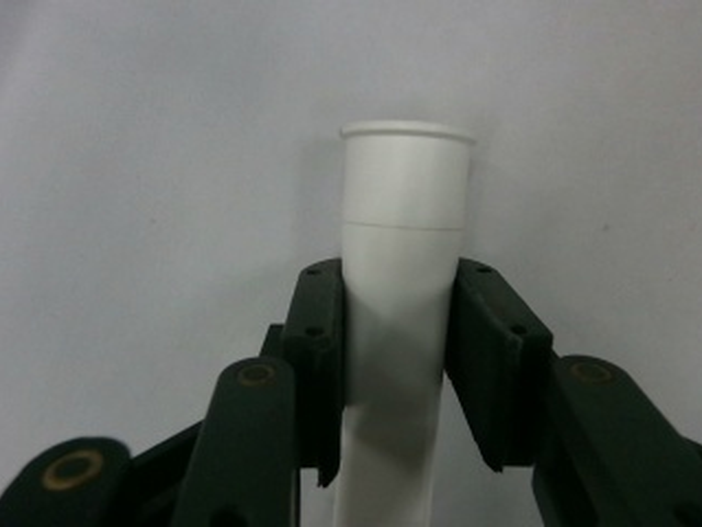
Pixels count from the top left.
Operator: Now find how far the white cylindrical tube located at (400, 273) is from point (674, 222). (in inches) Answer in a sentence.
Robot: From point (674, 222) to the white cylindrical tube located at (400, 273) it is 2.8 inches.
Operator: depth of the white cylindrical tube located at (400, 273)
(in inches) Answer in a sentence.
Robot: The photo places the white cylindrical tube located at (400, 273) at a depth of 3.0 inches.
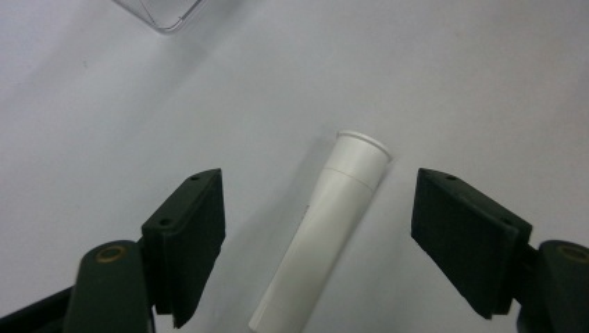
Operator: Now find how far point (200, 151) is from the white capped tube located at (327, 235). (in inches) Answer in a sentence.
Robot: From the white capped tube located at (327, 235) to point (200, 151) it is 2.9 inches.
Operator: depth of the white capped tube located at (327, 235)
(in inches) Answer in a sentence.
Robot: The photo places the white capped tube located at (327, 235) at a depth of 4.7 inches.
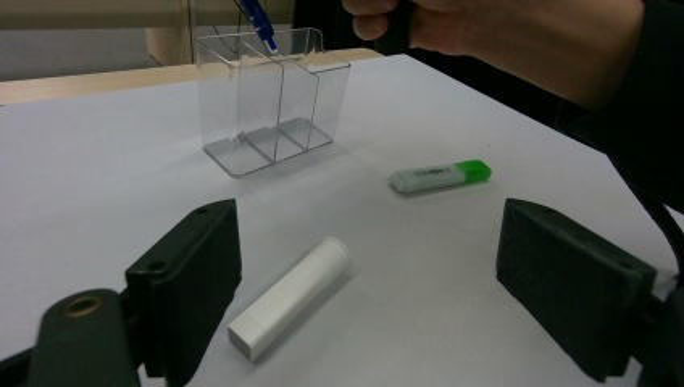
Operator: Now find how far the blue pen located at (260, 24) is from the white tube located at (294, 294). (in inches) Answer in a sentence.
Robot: From the white tube located at (294, 294) to the blue pen located at (260, 24) it is 7.4 inches.
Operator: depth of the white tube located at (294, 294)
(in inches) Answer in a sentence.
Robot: The photo places the white tube located at (294, 294) at a depth of 8.2 inches.
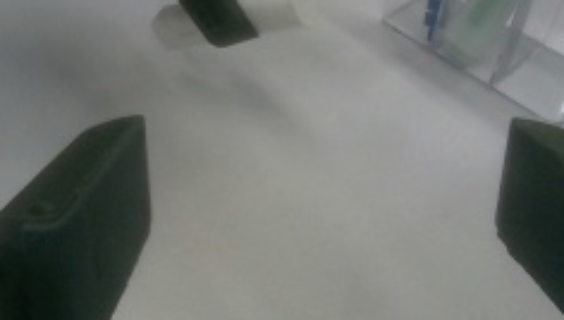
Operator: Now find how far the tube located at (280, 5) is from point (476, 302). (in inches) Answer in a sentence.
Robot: From point (476, 302) to the tube located at (280, 5) it is 6.0 inches.
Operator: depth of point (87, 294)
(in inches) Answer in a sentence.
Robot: The photo places point (87, 294) at a depth of 2.8 inches.
